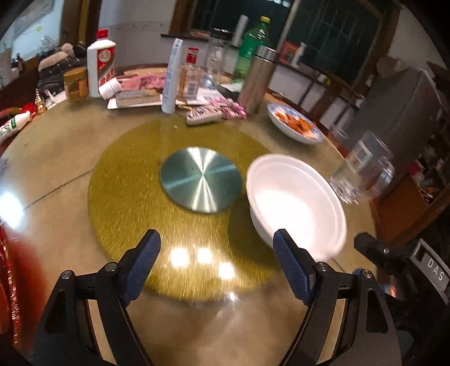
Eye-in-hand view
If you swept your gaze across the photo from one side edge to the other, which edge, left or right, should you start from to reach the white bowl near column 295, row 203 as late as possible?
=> left
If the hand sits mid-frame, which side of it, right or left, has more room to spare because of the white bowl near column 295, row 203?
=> left
